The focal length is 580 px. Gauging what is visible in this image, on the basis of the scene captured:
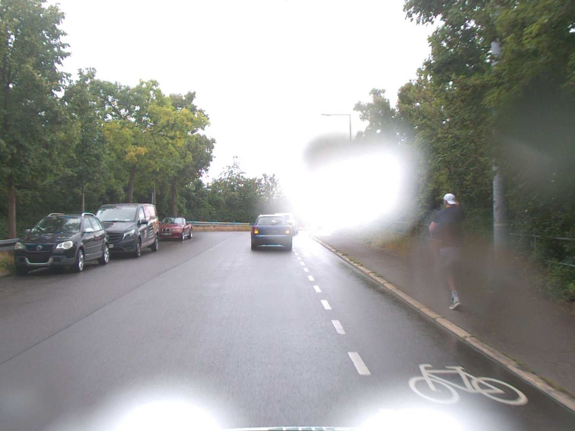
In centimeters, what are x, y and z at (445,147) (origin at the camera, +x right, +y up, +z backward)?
(396, 162, -1451)

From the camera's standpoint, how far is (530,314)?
885 centimetres

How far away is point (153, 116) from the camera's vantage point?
99.1 feet

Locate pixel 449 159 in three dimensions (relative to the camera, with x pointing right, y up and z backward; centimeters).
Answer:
(397, 130, -1421)

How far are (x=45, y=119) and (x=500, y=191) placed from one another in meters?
12.4

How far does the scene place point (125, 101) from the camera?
3201 centimetres

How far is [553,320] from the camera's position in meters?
8.32

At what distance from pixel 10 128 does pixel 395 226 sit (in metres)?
16.0

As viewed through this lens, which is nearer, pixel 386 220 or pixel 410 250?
pixel 410 250

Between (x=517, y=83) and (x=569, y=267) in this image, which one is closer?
(x=517, y=83)

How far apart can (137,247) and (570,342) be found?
632 inches

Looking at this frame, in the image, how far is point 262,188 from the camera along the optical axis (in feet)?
202

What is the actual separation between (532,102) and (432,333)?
4.03m

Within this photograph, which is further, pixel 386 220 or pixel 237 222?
pixel 237 222

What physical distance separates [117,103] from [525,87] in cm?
2651

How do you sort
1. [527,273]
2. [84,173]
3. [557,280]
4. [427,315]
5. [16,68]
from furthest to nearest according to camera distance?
[84,173] > [16,68] > [527,273] > [557,280] > [427,315]

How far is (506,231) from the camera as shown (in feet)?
43.1

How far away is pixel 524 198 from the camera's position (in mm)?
12000

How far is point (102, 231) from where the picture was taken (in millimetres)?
17653

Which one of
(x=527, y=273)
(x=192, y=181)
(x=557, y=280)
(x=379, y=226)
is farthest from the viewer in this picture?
(x=192, y=181)

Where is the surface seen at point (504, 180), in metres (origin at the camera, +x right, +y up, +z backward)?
(4.32, 0.67, -11.55)

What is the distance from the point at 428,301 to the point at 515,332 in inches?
111

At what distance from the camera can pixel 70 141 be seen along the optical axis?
19.9 metres
